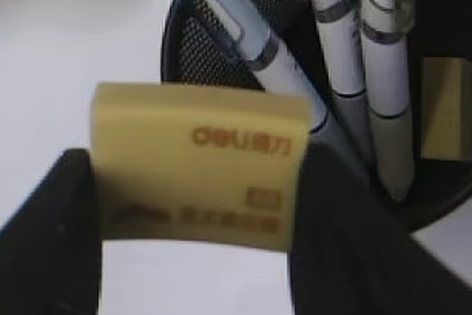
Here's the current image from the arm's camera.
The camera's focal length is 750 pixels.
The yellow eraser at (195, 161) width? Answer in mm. I'd say 29 mm.
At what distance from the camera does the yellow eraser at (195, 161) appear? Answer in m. Depth: 0.106 m.
